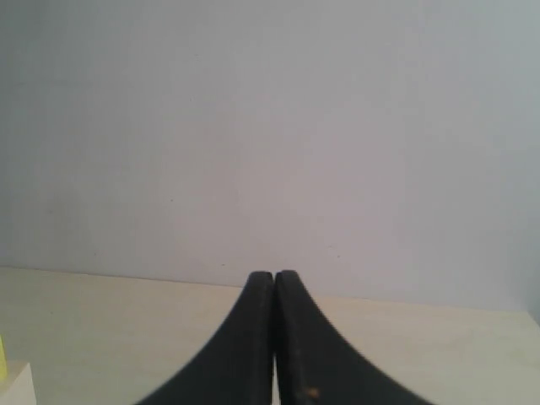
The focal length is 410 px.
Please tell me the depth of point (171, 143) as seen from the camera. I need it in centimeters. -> 71.7 centimeters
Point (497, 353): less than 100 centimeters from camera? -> yes
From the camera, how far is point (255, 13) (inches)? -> 24.9 inches
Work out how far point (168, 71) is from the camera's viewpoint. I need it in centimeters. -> 67.8 centimeters
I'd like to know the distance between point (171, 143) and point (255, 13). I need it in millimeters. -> 252 millimeters
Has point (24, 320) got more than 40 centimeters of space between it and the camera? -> yes
